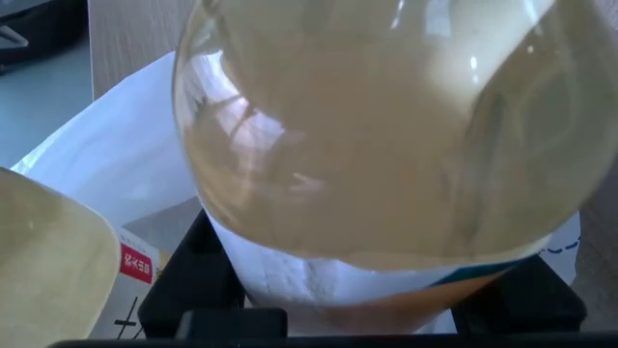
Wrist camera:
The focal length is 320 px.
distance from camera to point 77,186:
0.169 m
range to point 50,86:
1.306 m
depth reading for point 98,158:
0.175 m
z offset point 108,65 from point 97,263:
0.225 m
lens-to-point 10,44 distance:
1.180 m
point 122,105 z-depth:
0.181 m
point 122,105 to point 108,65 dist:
0.155 m
